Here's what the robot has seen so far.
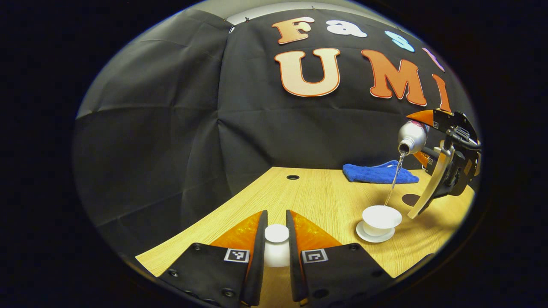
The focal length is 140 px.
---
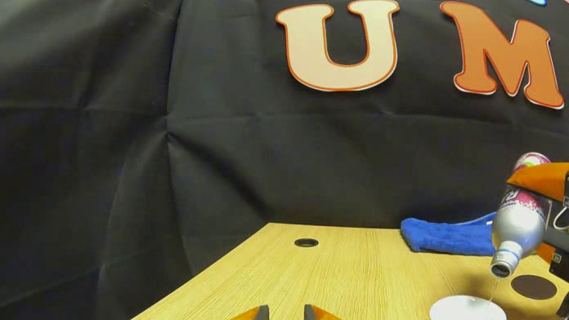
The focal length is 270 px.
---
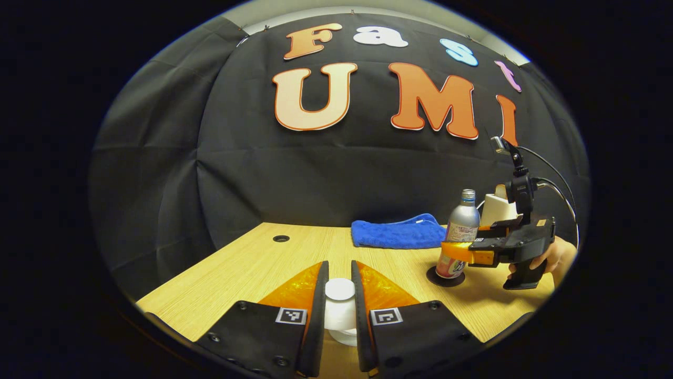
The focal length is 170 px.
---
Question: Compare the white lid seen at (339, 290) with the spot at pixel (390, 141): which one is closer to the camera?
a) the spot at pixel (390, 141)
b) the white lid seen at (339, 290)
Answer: b) the white lid seen at (339, 290)

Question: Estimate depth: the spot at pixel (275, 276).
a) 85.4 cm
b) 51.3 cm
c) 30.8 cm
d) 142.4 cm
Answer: c) 30.8 cm

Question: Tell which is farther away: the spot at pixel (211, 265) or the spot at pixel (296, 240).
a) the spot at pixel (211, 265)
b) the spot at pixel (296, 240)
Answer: b) the spot at pixel (296, 240)

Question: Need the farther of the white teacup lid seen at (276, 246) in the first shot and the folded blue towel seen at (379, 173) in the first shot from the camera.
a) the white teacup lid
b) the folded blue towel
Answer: b) the folded blue towel

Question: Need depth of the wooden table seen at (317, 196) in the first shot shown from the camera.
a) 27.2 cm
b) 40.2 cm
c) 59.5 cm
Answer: b) 40.2 cm

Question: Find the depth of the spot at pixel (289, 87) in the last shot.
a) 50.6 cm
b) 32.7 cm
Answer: a) 50.6 cm

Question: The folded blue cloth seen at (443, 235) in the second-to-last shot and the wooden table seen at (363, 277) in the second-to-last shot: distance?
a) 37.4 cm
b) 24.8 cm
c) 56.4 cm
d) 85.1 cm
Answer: b) 24.8 cm

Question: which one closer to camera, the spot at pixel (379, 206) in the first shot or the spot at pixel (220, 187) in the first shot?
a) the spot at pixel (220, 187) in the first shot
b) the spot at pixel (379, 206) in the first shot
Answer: b) the spot at pixel (379, 206) in the first shot

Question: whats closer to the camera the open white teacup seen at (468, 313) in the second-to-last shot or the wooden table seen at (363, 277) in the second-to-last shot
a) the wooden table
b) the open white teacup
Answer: b) the open white teacup

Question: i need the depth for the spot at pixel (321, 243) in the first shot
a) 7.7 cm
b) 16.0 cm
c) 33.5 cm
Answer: a) 7.7 cm

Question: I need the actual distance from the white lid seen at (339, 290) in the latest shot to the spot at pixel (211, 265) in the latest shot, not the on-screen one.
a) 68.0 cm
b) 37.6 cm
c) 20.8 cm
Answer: b) 37.6 cm

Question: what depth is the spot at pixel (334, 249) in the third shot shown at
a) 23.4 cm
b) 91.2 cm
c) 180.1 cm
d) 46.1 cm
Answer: d) 46.1 cm

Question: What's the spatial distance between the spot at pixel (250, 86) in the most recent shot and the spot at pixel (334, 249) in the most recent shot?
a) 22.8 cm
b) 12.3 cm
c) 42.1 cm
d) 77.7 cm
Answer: d) 77.7 cm

